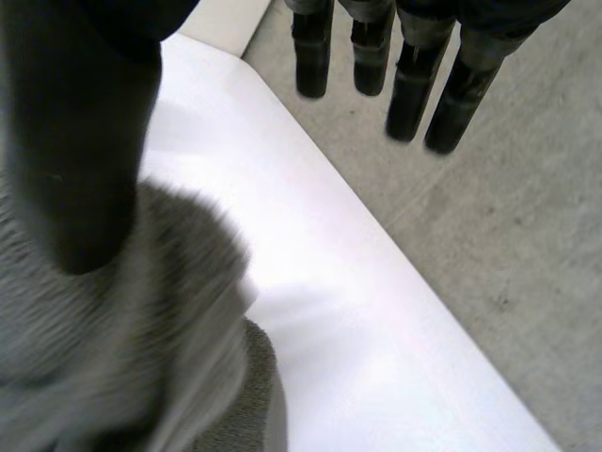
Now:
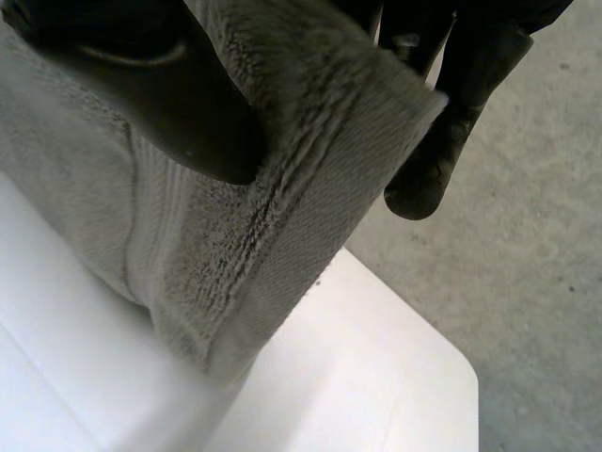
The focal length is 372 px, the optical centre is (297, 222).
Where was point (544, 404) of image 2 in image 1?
out of view
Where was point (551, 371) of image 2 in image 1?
out of view
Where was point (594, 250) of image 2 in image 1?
out of view
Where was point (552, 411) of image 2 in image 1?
out of view
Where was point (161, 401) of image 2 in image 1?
out of view
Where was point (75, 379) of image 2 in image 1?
out of view
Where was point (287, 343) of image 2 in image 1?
out of view
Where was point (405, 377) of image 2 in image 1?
out of view
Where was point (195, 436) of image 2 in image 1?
out of view
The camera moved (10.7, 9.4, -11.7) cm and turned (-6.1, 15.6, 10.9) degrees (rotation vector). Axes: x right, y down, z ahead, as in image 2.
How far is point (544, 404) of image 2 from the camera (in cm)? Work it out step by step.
In image 1: out of view, so can't triangulate
Depth: about 63.6 cm
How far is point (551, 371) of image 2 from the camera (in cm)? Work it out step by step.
In image 1: out of view, so can't triangulate
Depth: about 62.0 cm
